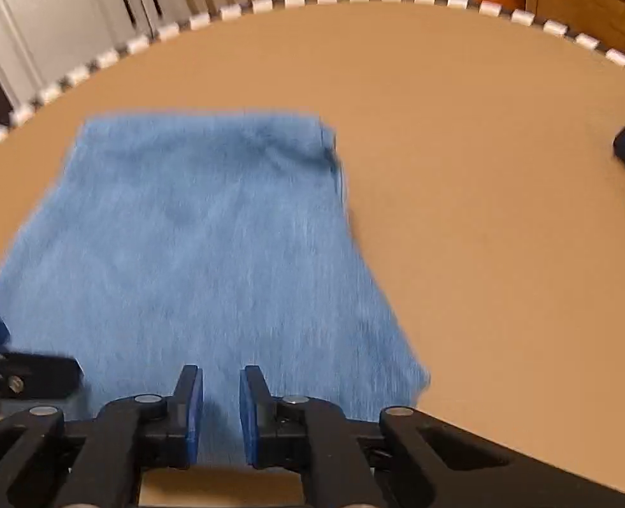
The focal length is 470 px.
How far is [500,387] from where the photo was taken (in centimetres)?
23.8

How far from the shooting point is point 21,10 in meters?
0.966

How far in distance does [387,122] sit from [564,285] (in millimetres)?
201

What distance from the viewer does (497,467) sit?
0.068m

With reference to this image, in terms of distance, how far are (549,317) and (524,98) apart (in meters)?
0.246

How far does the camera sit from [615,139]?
0.353m

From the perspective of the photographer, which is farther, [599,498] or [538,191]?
[538,191]

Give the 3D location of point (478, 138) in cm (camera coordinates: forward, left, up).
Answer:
(37.4, -14.1, 9.6)

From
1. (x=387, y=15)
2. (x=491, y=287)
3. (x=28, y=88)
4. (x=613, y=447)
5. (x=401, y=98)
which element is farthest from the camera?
(x=28, y=88)

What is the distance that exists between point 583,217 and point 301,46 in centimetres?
35.3

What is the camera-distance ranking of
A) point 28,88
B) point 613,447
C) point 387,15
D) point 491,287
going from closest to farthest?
point 613,447 → point 491,287 → point 387,15 → point 28,88

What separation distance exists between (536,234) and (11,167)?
0.481 meters

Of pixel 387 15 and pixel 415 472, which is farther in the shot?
pixel 387 15

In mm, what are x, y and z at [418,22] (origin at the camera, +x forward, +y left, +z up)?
(533, -141, 285)

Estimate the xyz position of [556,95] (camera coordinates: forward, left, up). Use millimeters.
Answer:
(416, -251, 159)

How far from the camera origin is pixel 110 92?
487 millimetres

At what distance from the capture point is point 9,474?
0.055 m

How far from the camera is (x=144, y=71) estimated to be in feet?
1.668

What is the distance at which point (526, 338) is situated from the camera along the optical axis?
255mm

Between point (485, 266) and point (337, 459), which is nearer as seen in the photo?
point (337, 459)

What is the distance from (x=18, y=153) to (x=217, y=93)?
22.4 cm

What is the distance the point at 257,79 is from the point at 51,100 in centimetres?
26.6

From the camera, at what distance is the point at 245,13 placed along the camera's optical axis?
0.597 metres
